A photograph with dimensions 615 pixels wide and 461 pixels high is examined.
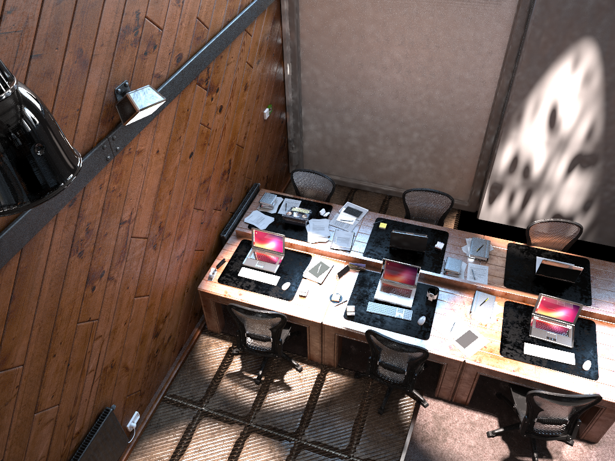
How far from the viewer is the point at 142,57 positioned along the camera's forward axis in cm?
400

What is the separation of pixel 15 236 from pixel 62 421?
5.50ft

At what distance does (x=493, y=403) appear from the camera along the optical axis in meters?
5.34

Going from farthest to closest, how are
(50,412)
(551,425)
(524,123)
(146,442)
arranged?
(524,123) → (146,442) → (551,425) → (50,412)

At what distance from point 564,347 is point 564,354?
10 centimetres

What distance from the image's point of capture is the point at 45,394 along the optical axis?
378cm

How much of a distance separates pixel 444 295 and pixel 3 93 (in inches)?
181

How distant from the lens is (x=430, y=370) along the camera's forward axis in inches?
222

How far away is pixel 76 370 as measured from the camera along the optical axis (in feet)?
13.3

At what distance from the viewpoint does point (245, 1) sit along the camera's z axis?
542cm

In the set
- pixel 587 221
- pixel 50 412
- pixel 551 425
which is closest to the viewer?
pixel 50 412

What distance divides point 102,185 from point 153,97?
738mm

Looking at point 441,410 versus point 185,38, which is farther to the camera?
point 441,410

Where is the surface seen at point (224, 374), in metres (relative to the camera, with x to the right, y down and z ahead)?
(-0.88, 1.53, 5.66)

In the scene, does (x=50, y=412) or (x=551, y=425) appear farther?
(x=551, y=425)

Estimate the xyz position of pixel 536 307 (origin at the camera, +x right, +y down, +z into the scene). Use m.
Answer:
(2.21, 0.74, 5.15)

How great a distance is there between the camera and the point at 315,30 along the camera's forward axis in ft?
21.2

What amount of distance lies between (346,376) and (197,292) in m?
1.84

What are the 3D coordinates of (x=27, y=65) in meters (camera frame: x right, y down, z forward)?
(-1.59, -0.94, 3.01)

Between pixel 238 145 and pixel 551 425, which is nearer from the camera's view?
pixel 551 425

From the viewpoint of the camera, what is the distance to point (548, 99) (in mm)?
5757

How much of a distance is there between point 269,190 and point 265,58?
5.18ft

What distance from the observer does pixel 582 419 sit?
16.7ft
